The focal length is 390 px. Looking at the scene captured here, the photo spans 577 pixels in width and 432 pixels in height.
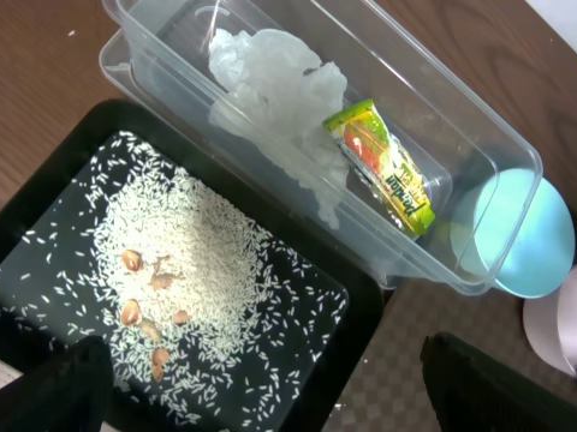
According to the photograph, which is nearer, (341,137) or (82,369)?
(82,369)

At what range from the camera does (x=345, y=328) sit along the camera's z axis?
0.344 meters

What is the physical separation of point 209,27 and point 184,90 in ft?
0.355

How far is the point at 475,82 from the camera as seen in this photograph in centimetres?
44.8

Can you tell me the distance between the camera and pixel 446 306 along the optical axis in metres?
0.388

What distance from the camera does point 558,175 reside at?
469mm

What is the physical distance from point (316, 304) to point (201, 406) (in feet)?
0.409

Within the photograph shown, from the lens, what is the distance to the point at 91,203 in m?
0.291

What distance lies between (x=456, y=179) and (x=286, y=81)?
0.630ft

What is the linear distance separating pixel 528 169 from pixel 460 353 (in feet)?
0.938

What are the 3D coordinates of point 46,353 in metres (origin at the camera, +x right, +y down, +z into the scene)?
(-0.174, 0.099, 0.267)

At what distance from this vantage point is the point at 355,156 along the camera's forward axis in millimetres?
358

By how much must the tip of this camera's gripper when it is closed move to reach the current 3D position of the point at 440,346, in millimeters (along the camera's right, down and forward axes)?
(40, -5, -7)

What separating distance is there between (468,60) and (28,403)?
1.650ft

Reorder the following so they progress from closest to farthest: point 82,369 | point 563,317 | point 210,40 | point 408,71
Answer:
point 82,369
point 408,71
point 210,40
point 563,317

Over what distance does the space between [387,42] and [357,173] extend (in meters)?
0.112

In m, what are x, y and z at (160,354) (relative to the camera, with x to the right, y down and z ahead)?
(-0.099, 0.107, 0.293)

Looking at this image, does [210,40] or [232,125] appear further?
[210,40]

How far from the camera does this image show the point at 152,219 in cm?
30.5

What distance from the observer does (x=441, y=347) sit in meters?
0.088

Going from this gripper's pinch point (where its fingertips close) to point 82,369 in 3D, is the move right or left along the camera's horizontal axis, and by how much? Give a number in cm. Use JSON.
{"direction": "left", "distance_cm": 3.5}

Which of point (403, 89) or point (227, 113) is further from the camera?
point (403, 89)

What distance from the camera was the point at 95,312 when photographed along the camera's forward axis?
0.282 m

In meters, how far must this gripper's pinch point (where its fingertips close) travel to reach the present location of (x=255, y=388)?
0.245

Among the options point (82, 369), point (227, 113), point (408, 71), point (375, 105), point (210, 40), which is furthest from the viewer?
point (375, 105)

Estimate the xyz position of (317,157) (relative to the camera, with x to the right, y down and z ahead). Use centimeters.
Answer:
(2.4, -5.0, 33.7)

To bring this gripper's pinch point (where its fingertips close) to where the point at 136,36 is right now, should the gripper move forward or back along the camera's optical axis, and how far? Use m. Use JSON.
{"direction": "forward", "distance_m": 0.135}
